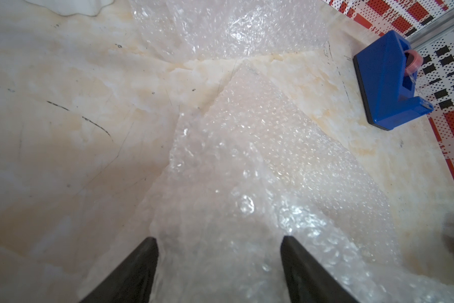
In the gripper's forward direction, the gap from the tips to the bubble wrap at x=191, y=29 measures 3.9 inches.
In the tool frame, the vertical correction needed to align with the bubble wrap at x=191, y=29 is 4.2 inches up.
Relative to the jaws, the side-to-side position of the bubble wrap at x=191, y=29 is 0.8 inches left.
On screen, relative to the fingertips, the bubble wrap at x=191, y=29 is higher.
